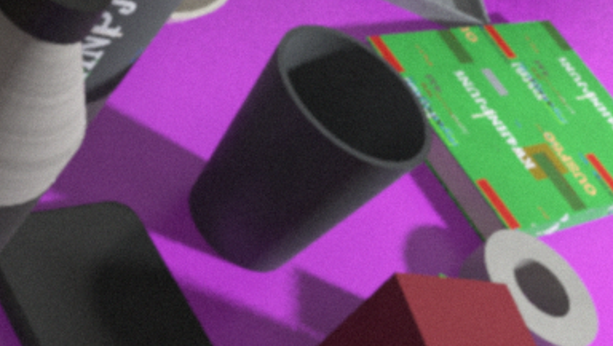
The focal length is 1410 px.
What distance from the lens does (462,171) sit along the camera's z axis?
0.681 m

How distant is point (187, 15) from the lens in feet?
1.955

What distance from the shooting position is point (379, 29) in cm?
74.9

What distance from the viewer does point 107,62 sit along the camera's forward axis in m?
0.491

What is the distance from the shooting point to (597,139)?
77.6cm

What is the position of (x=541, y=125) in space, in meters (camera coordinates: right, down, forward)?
(0.123, -0.025, 0.750)

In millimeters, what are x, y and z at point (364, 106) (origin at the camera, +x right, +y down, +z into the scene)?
(23, -27, 570)

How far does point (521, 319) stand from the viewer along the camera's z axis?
53.5cm

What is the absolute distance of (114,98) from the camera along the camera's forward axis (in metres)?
0.585

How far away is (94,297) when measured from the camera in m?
0.496

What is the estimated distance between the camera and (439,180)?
687 millimetres
